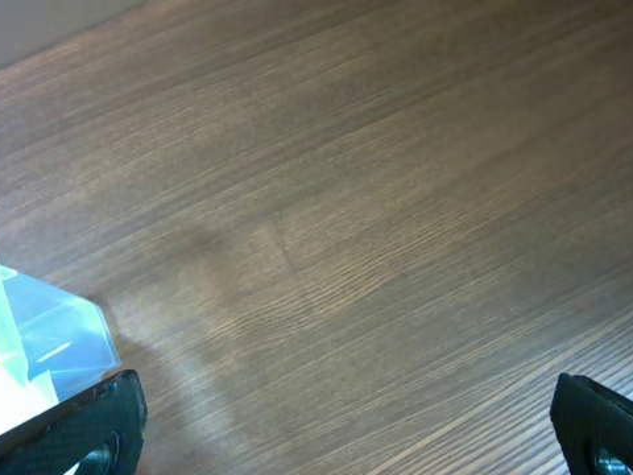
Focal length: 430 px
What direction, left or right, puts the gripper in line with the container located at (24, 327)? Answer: Hmm, left.
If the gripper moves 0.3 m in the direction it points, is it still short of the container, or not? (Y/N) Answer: N.
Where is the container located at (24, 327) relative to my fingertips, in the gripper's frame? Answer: Shift 0.204 m to the left, 0.086 m down and 0.137 m forward.
